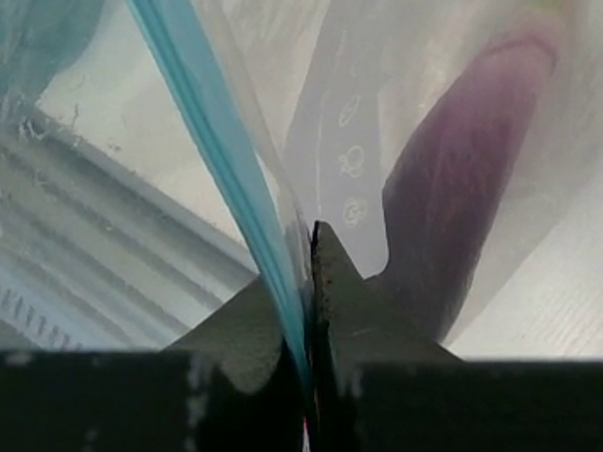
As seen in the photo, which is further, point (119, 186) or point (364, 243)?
point (119, 186)

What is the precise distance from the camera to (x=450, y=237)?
32.1 cm

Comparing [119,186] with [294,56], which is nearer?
[294,56]

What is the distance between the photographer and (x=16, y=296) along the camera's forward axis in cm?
46.6

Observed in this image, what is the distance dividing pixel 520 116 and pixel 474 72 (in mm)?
29

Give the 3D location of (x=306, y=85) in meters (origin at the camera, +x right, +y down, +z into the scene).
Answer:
(0.001, -0.074, 0.336)

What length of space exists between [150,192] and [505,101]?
0.727ft

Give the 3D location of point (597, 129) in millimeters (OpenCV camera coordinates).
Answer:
(136, -45, 296)

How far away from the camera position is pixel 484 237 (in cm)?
31.5

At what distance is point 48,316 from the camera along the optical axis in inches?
18.07

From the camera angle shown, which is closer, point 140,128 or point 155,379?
point 155,379

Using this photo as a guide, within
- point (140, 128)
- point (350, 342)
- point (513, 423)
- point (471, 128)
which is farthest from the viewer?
point (140, 128)

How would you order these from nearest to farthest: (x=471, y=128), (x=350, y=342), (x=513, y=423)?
(x=513, y=423), (x=350, y=342), (x=471, y=128)

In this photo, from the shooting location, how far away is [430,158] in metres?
0.32

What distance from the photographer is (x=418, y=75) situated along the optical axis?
0.31 metres

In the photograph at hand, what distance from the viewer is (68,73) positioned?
0.40 m

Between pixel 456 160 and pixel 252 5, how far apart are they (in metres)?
0.13

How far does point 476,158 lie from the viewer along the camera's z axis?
30.4cm

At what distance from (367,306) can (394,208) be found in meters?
0.23

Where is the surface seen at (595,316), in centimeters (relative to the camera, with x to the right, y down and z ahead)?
(14.4, 4.4, 32.2)

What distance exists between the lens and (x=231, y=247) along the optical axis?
1.301ft

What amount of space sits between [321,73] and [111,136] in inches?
5.90

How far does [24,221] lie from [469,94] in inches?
12.30
